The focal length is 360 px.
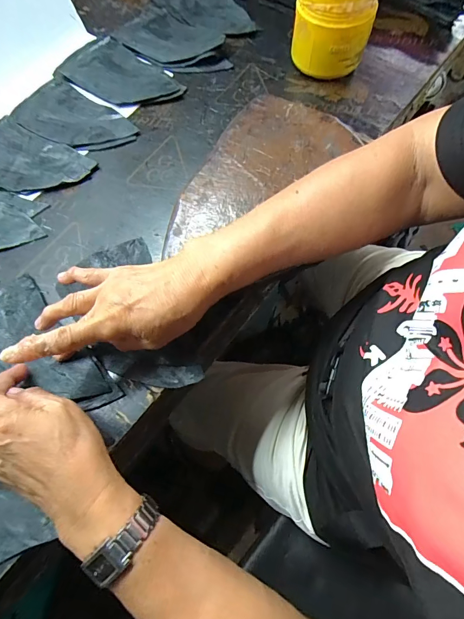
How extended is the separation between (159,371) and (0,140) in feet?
1.21

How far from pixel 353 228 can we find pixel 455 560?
0.23 metres

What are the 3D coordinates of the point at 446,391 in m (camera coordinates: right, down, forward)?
(0.120, 0.046, 0.201)

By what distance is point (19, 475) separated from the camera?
0.24 metres

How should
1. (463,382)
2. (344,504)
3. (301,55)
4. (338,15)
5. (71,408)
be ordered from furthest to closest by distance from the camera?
(301,55) → (338,15) → (344,504) → (71,408) → (463,382)

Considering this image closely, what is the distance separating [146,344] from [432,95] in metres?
0.58

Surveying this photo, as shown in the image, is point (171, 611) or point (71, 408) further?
point (71, 408)

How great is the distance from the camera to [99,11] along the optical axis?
0.56 metres

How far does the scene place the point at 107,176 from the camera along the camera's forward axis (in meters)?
0.43

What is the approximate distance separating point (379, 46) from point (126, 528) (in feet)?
2.11

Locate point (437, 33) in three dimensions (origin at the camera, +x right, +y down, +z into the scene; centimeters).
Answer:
(29.3, -39.3, 51.7)

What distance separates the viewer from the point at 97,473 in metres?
0.25

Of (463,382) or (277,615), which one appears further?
(277,615)

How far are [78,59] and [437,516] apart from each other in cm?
64.4

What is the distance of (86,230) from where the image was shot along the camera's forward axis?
0.40 meters

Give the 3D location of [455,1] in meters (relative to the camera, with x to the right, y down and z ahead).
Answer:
(0.307, -0.422, 0.498)

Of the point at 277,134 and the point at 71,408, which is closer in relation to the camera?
the point at 71,408

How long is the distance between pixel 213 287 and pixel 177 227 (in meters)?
0.12

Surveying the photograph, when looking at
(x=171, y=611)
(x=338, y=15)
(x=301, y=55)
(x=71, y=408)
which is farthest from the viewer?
(x=301, y=55)

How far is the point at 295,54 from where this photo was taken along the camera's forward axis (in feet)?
1.53

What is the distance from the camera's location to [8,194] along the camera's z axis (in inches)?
16.59

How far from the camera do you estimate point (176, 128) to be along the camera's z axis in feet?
1.51

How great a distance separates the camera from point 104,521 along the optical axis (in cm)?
23.7
